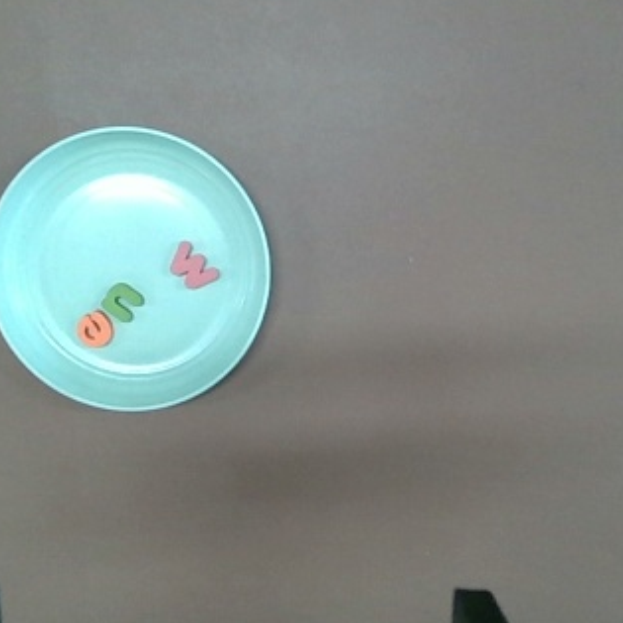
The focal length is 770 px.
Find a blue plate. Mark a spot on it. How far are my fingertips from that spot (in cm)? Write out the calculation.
Where the fingertips would meet: at (233, 604), depth: about 16.4 cm
Blue plate: at (127, 254), depth: about 55.1 cm
Ahead = object depth - fingertip depth = 55.1 - 16.4 = 38.7 cm
Right of the fingertips: about -10.2 cm
Down from the fingertips: about -11.1 cm
Total distance = sqrt(ahead^2 + right^2 + down^2) = sqrt(38.7^2 + (-10.2)^2 + (-11.1)^2) = 41.5 cm
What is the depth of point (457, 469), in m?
0.579
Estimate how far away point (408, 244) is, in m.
0.552
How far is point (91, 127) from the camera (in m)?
0.541
